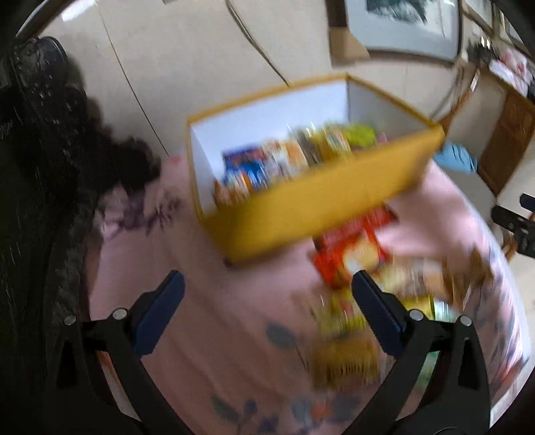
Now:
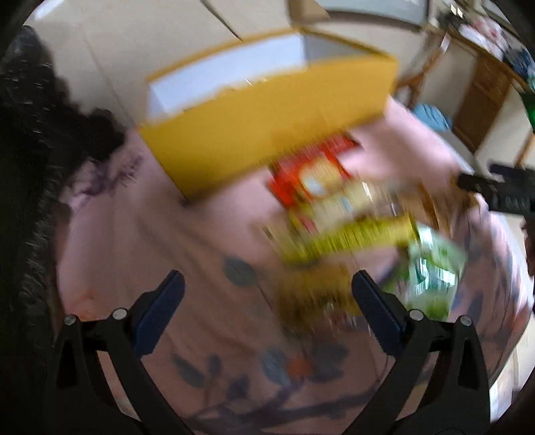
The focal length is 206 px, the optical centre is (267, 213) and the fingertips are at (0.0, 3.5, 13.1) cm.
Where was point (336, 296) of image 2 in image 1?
[360, 365]
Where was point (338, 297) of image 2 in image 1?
[362, 366]
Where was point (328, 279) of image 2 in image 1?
[356, 351]
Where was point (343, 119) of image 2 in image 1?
[385, 193]
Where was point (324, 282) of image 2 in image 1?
[352, 352]
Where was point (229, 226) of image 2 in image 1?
[273, 295]
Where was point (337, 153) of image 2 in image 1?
[375, 228]
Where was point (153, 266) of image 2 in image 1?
[195, 320]
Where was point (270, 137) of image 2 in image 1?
[317, 214]
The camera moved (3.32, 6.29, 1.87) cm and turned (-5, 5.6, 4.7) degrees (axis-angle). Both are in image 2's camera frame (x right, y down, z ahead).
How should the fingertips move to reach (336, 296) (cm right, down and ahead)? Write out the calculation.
In image 1: (360, 365)
Lens distortion: too large to triangulate
Depth by eye ≈ 16.9 cm
Right of the camera ≈ 6.2 cm
Down from the camera ≈ 7.5 cm
From the fingertips = (right, down, depth) − fingertips = (6.2, 7.5, 16.9) − (0.0, 3.5, 13.1) = (6.2, 4.0, 3.8) cm
Would the fingertips close on that exact spot? no
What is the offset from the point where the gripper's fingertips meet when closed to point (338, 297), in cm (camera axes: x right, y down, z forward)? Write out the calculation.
In image 1: (362, 366)
Lens distortion: too large to triangulate
Depth by eye ≈ 16.8 cm
Right of the camera ≈ 6.5 cm
Down from the camera ≈ 7.6 cm
From the fingertips = (right, down, depth) − fingertips = (6.5, 7.6, 16.8) − (0.0, 3.5, 13.1) = (6.5, 4.1, 3.7) cm
Would the fingertips close on that exact spot? no
